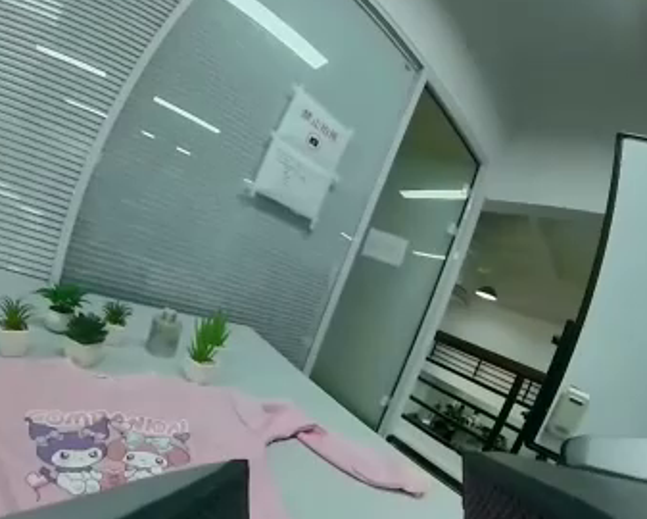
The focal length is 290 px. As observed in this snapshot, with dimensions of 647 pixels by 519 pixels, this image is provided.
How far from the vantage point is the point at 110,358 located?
1.530 feet

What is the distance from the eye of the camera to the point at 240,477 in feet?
0.233

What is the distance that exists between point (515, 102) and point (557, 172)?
897 mm

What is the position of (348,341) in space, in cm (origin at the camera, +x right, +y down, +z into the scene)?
(16.6, 54.8, 189.3)

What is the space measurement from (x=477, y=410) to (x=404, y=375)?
61.7 cm

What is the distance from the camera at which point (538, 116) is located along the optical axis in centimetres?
210.6

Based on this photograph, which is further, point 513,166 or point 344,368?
point 513,166

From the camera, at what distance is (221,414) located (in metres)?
0.415

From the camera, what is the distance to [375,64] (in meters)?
1.356

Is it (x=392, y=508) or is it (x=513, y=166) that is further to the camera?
(x=513, y=166)

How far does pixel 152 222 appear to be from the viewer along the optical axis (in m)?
0.937

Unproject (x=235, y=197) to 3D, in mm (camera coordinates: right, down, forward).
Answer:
(-331, -239, 1095)

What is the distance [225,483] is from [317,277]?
131.0cm

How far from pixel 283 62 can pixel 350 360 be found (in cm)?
172.8

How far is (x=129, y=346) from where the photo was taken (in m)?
0.547

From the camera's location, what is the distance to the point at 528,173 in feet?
6.520

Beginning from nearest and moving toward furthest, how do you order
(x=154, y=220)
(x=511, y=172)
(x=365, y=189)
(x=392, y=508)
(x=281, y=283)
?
(x=392, y=508), (x=154, y=220), (x=281, y=283), (x=365, y=189), (x=511, y=172)
